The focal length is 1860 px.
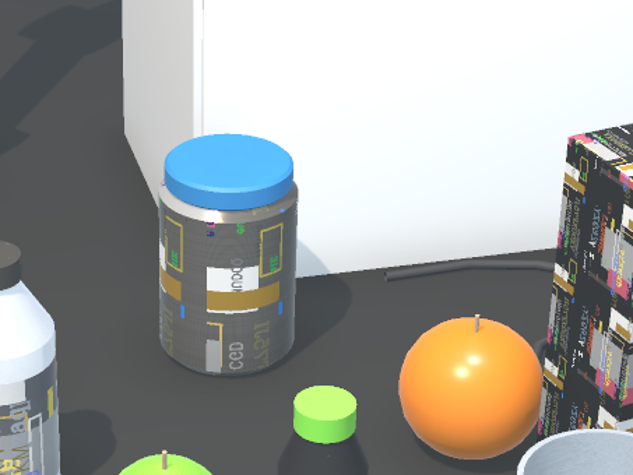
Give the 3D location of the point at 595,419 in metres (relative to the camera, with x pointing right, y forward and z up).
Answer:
(0.146, 0.978, -0.095)

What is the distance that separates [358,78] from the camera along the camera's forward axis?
117.3 centimetres

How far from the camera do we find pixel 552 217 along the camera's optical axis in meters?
1.265

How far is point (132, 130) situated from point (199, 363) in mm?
314

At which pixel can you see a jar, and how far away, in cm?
(228, 253), 107.6 cm

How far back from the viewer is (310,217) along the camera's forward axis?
47.68 inches

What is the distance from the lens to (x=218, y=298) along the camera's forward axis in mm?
1091

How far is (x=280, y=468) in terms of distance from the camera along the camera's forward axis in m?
0.906

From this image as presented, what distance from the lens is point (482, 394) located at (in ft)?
3.317

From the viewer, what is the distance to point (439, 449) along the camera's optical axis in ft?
3.400

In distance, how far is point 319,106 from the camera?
117.4 centimetres

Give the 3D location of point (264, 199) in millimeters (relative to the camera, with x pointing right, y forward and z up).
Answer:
(-30, 1071, 22)
